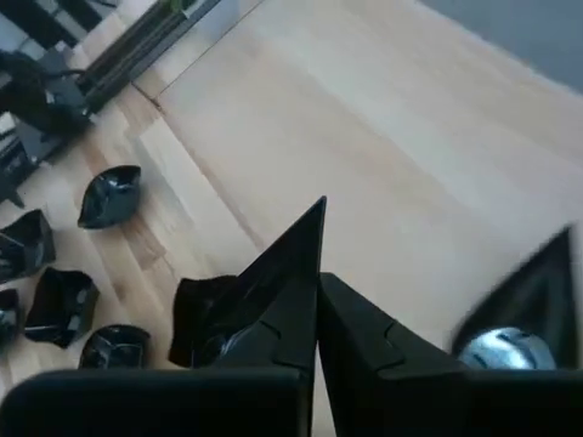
(1) Along the viewing direction, how far away is the spot at pixel (392, 310)?
Solution: 21.8cm
(2) Give me the range from the camera to the spot at pixel (10, 334).
Solution: 49.0cm
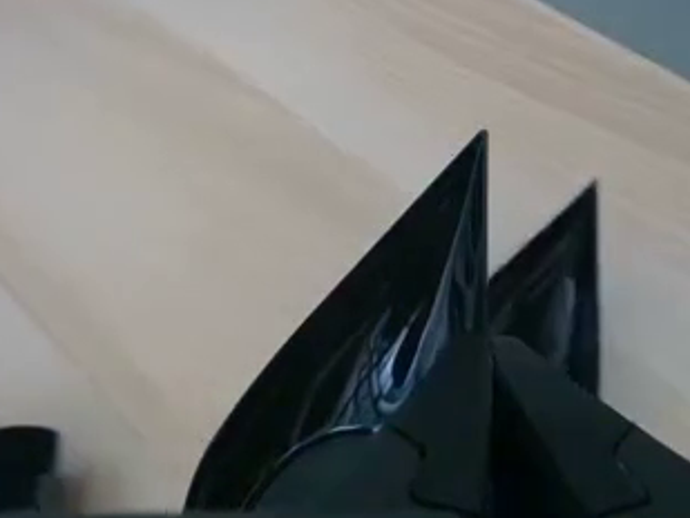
(3) Along the viewing direction, how far away is the spot at pixel (617, 255)?
Solution: 20.7cm
(4) Give me the range from the camera to the spot at pixel (157, 39).
Solution: 28.2cm
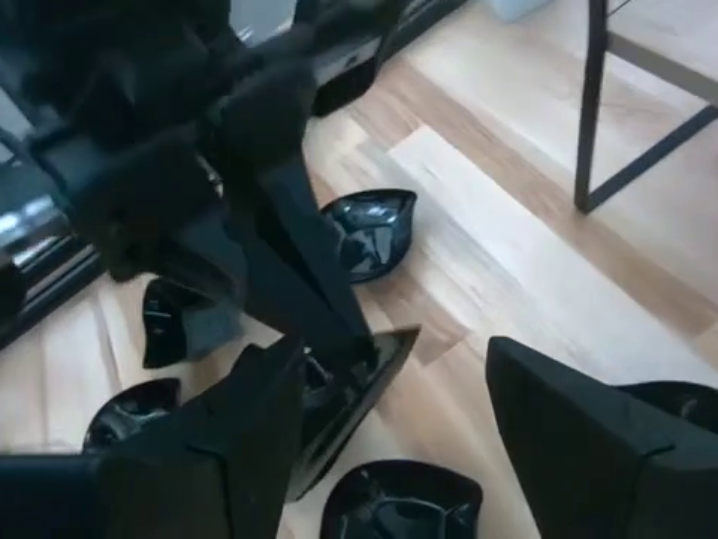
(5) Along the viewing direction, how far away is the spot at pixel (38, 282)?
Solution: 49.6cm
(6) Give me the range from the camera to the spot at pixel (21, 253).
Solution: 12.2cm
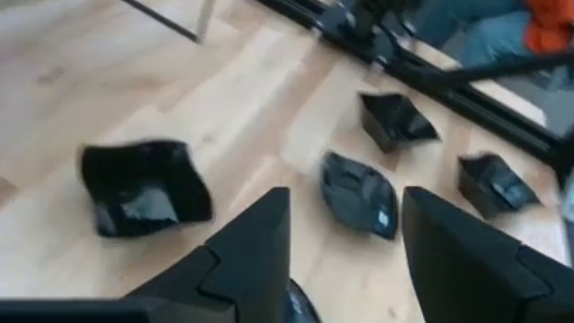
(7) Along the viewing direction, how far away is the spot at pixel (409, 57)?
Solution: 70.9cm
(8) Give me the range from the camera to the spot at pixel (216, 90).
Solution: 51.5cm
